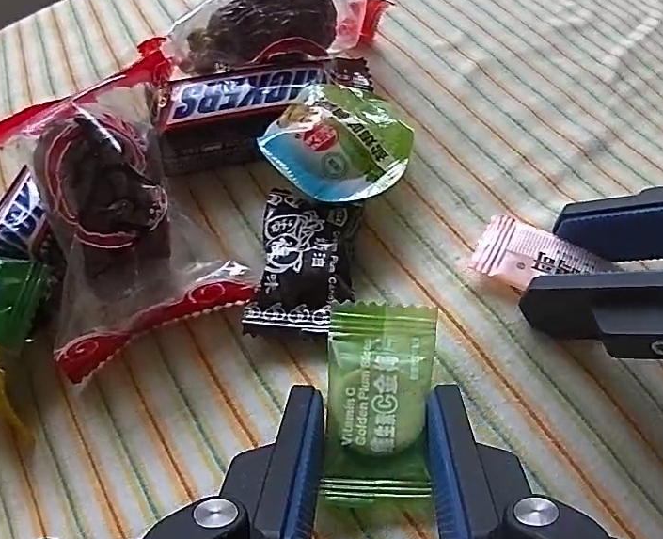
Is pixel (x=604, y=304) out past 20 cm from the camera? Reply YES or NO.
NO

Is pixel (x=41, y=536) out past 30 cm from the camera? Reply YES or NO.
NO

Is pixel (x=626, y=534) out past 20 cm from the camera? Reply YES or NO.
NO

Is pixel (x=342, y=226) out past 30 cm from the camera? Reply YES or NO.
NO

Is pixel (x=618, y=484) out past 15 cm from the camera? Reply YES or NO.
NO

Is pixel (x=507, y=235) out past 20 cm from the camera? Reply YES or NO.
NO

